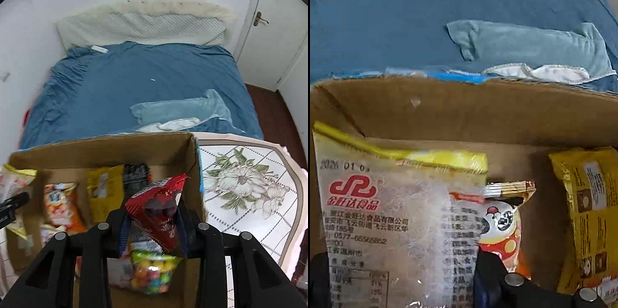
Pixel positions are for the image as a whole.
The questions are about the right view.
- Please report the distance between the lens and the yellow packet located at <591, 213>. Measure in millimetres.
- 187 millimetres
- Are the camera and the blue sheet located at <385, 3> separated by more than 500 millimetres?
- yes
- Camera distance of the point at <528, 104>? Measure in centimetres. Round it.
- 14 centimetres
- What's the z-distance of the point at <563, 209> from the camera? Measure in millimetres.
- 220 millimetres
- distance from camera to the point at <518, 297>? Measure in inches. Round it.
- 3 inches
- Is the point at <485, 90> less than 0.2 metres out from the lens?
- yes
